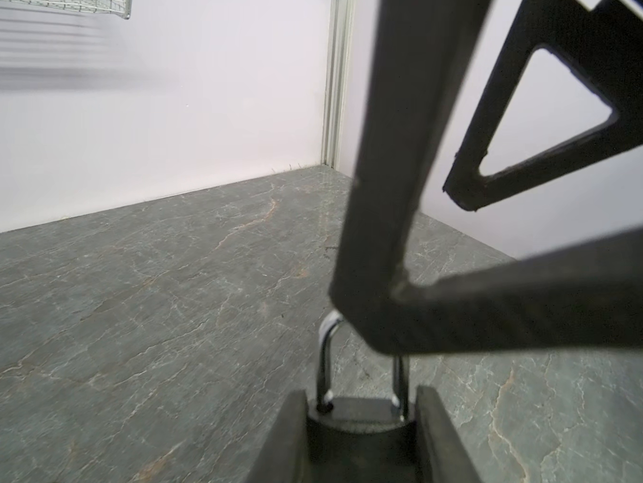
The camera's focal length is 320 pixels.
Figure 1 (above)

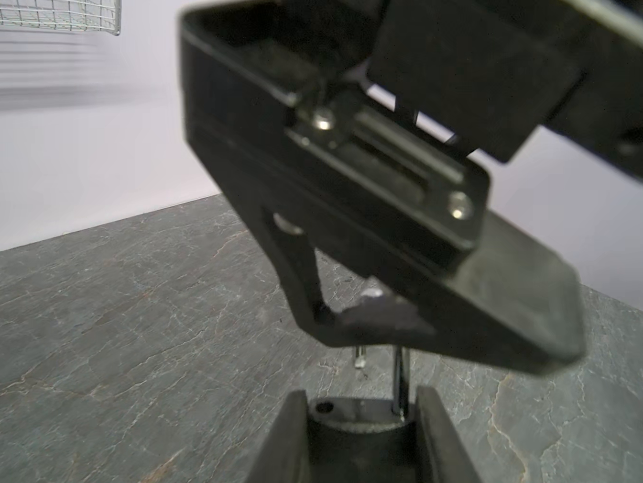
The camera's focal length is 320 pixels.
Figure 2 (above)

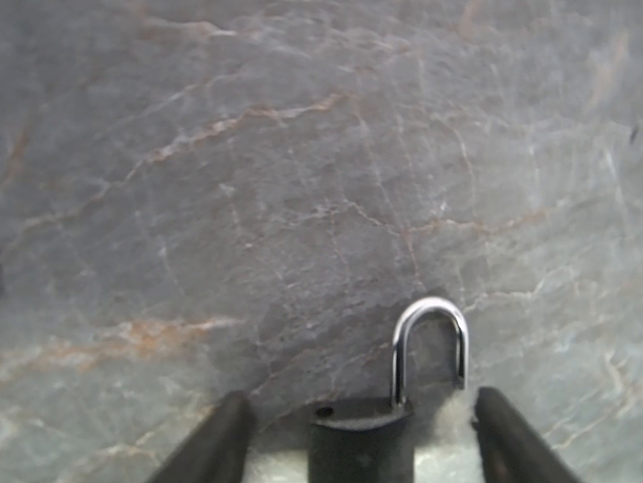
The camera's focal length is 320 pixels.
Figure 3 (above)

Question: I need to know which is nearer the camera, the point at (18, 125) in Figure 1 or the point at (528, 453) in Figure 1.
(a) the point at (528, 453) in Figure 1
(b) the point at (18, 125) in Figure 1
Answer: (a) the point at (528, 453) in Figure 1

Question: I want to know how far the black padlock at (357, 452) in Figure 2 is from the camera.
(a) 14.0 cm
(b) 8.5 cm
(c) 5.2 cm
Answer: (b) 8.5 cm

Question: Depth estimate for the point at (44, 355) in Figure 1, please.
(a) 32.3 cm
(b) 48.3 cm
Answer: (a) 32.3 cm

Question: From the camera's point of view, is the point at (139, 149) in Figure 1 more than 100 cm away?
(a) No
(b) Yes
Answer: (a) No

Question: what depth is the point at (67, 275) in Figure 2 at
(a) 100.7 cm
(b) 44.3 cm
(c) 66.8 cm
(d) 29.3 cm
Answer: (b) 44.3 cm

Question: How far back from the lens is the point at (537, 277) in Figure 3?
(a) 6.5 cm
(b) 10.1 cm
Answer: (b) 10.1 cm

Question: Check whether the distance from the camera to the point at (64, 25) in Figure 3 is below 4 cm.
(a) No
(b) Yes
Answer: (a) No

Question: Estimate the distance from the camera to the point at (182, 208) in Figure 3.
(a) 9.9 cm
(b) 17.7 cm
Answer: (a) 9.9 cm

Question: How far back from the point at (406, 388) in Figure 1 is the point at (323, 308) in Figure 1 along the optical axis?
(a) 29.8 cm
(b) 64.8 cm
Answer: (a) 29.8 cm

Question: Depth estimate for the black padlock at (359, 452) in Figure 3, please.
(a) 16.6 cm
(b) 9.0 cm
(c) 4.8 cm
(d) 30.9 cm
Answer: (b) 9.0 cm

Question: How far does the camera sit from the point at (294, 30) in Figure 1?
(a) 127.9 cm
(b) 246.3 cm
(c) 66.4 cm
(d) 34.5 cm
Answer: (c) 66.4 cm

